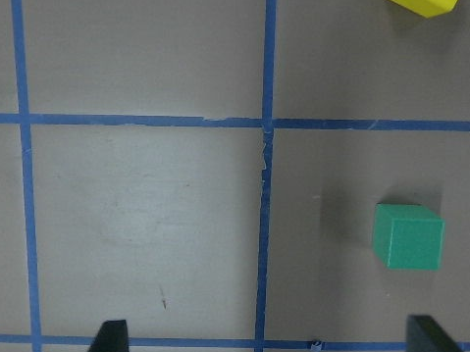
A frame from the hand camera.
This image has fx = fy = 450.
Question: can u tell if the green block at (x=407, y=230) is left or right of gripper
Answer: right

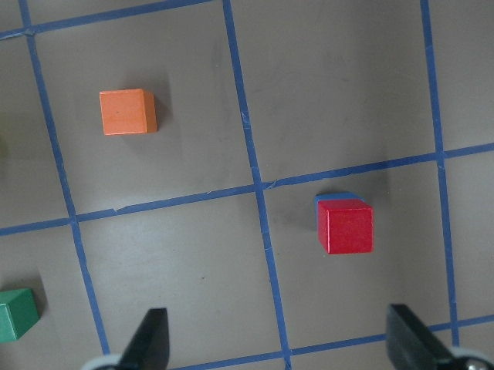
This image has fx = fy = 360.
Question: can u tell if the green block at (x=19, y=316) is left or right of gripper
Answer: left

